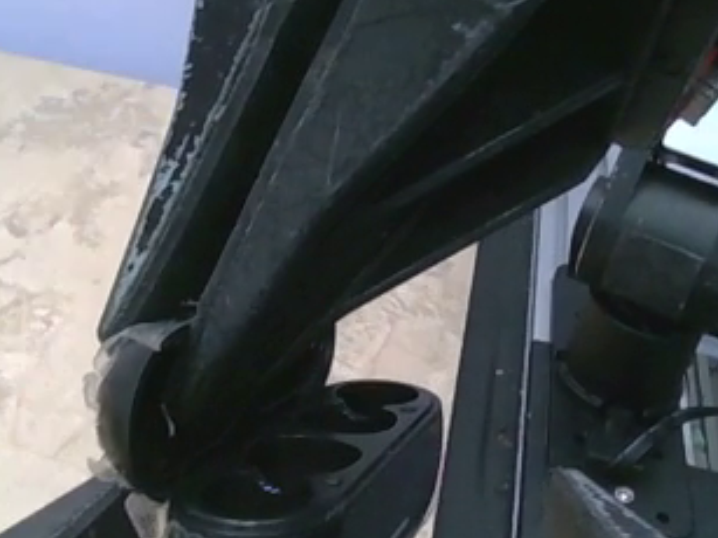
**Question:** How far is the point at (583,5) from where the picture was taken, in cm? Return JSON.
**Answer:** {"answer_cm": 12}

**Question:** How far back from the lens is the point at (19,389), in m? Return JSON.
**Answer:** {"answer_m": 0.45}

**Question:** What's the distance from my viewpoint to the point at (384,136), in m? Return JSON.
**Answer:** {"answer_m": 0.10}

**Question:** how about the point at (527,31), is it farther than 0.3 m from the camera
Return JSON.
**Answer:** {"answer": false}

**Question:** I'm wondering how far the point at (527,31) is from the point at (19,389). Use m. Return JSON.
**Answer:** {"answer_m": 0.39}

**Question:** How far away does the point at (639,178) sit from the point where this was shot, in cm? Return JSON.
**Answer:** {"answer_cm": 39}

